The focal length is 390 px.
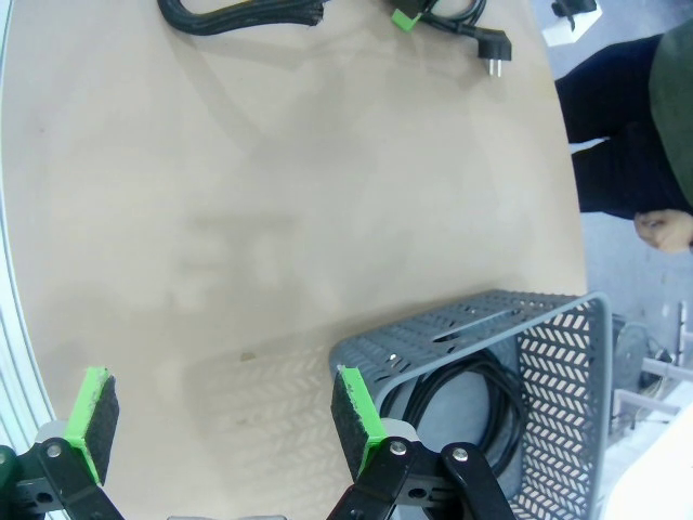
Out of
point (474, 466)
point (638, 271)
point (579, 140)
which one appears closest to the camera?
point (474, 466)

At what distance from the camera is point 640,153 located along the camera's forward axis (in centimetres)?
52.8

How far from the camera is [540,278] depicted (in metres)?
0.392

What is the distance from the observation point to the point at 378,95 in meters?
0.328

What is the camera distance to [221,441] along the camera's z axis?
30.9 centimetres

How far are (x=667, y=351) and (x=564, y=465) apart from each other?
1.867 m

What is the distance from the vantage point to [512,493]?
40.7 centimetres

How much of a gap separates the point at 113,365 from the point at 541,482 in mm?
464

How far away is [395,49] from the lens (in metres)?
0.329

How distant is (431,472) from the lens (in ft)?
0.298

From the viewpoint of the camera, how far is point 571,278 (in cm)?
40.6

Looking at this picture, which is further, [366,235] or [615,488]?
[615,488]

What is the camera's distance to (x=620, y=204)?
619 mm

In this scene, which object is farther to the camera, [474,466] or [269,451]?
[269,451]

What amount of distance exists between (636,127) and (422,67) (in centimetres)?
47.4

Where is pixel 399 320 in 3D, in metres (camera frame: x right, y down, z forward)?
(0.047, 0.047, 0.348)

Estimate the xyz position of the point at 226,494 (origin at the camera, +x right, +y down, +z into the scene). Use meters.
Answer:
(-0.111, 0.210, 0.312)

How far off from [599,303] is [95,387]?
0.338 metres

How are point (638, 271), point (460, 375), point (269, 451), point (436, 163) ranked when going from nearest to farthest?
point (269, 451)
point (436, 163)
point (460, 375)
point (638, 271)

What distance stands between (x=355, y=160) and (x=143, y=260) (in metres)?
0.193

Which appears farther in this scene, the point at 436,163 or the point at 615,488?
the point at 615,488

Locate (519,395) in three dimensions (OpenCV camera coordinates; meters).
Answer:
(0.187, 0.139, 0.383)

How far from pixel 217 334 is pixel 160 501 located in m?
0.179
